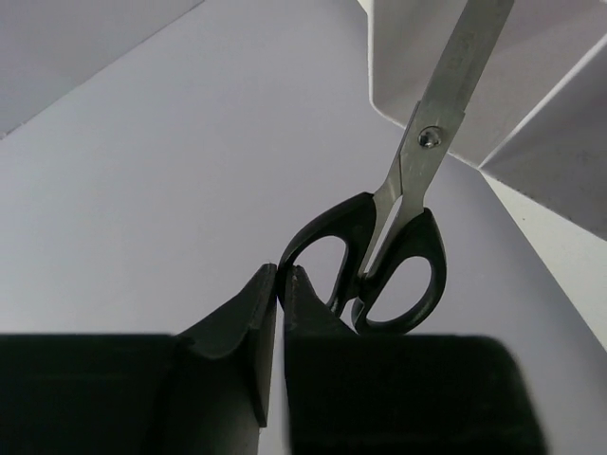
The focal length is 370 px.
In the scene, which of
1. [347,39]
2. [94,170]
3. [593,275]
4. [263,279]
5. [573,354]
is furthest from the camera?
[94,170]

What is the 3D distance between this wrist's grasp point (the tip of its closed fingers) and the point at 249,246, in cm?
33.2

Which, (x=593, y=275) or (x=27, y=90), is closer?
(x=593, y=275)

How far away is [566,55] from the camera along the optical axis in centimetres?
14.6

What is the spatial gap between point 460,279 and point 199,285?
323 mm

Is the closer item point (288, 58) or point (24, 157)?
point (288, 58)

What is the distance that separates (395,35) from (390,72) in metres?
0.021

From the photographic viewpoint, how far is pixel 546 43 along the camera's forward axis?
147mm

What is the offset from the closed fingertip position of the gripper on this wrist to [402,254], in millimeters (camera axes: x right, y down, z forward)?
(45, -8, -9)

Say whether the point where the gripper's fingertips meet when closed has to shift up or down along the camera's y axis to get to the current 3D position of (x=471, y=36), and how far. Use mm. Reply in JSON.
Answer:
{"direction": "up", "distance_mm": 73}

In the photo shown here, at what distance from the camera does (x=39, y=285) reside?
510 millimetres

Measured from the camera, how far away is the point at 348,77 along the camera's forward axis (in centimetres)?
47.8

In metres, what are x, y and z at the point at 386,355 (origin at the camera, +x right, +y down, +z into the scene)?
(0.008, 0.011, 0.033)

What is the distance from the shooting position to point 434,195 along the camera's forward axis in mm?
451

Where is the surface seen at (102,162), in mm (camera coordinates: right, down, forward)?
(-269, -95, 514)

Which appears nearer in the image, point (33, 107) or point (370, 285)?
point (370, 285)

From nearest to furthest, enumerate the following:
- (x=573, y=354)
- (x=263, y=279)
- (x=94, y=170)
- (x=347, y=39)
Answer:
1. (x=263, y=279)
2. (x=573, y=354)
3. (x=347, y=39)
4. (x=94, y=170)

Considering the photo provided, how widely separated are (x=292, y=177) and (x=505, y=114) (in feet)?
1.118

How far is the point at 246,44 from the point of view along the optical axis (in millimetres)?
500

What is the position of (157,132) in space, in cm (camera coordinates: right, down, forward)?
(-18.9, -13.5, 50.7)

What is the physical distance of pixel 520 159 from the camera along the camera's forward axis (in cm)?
13.6

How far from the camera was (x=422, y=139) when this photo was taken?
12.2cm

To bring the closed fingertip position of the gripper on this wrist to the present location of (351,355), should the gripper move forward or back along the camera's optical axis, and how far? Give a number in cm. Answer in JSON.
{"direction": "back", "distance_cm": 11.1}

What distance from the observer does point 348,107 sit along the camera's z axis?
1.556 feet

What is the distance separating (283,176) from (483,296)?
282mm

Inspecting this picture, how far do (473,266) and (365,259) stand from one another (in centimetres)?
34.8

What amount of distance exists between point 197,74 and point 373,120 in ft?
0.808
